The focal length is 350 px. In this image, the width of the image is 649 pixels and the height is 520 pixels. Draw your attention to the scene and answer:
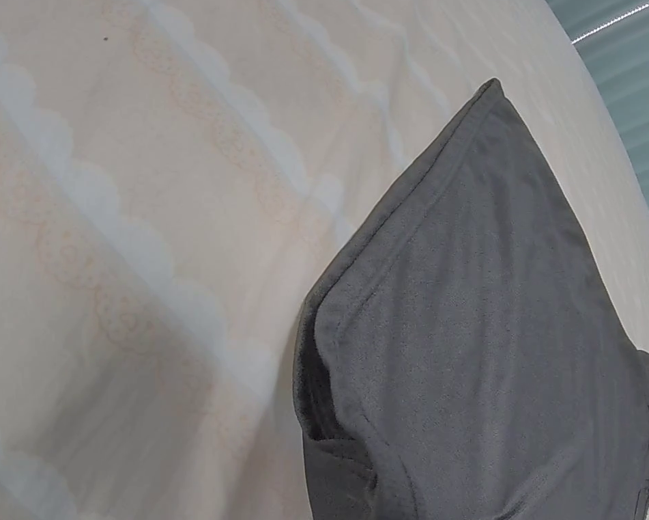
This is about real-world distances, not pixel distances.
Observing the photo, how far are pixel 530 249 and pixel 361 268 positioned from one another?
178 mm

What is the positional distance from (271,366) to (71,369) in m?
0.069

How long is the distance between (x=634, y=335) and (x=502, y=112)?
432 millimetres

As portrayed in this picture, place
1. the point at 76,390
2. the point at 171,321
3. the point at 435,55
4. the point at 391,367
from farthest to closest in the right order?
the point at 435,55 > the point at 391,367 > the point at 171,321 > the point at 76,390

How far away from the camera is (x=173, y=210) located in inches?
5.22

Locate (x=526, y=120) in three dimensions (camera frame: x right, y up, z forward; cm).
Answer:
(21.6, 17.0, 36.2)

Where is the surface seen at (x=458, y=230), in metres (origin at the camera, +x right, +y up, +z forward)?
(0.083, 0.021, 0.216)

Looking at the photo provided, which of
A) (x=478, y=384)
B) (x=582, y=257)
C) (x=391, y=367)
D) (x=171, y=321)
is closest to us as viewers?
(x=171, y=321)

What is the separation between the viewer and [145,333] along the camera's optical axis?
0.372ft

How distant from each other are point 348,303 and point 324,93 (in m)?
0.118

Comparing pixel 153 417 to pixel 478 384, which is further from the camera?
pixel 478 384

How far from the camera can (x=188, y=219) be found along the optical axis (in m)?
0.134

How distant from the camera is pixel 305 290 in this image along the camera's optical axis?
0.150 meters

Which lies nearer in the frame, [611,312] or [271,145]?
[271,145]

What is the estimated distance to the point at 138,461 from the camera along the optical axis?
0.097 m

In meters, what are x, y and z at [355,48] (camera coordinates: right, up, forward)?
(0.015, 0.139, 0.225)

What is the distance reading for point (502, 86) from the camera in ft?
1.165

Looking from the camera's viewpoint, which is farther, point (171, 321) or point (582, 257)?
point (582, 257)

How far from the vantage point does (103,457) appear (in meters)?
0.093

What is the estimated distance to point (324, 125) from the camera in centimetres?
18.7

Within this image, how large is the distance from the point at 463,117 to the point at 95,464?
1.009 ft

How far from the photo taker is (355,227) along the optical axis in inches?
6.90

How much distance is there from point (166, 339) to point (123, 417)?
0.095 ft
